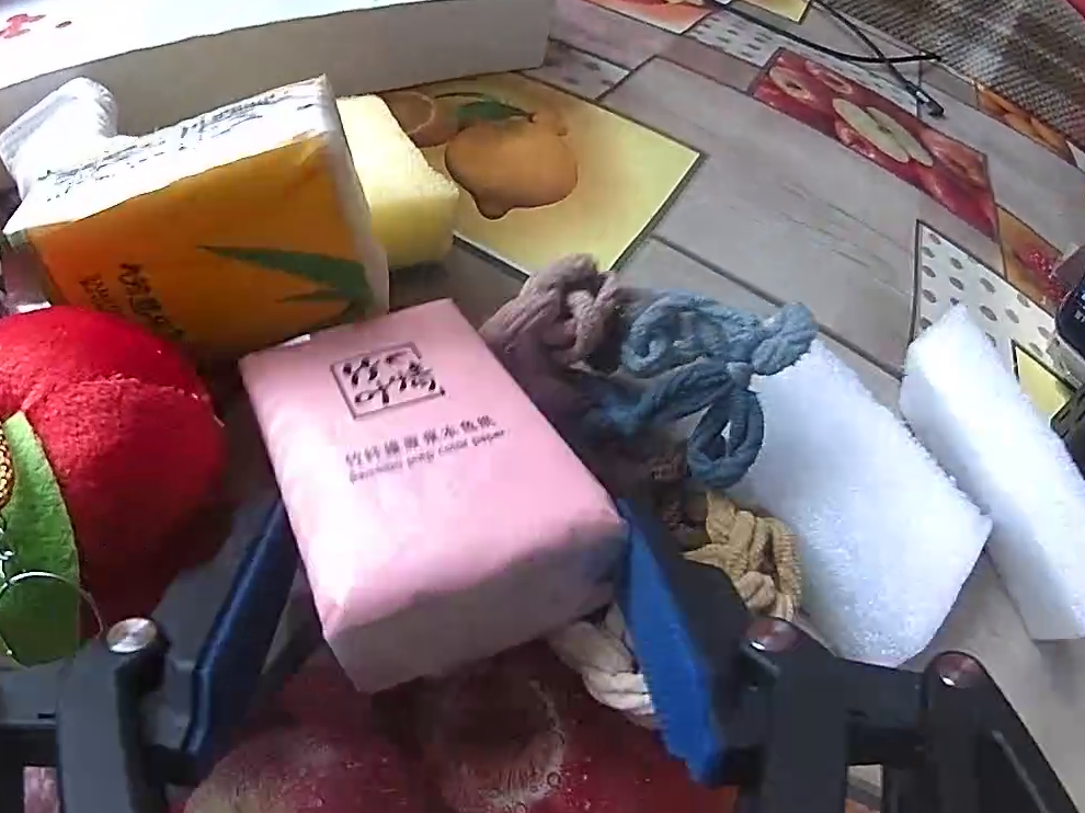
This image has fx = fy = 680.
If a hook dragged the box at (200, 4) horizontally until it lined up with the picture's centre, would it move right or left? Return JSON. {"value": "right"}
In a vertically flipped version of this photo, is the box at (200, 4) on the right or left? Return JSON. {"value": "left"}
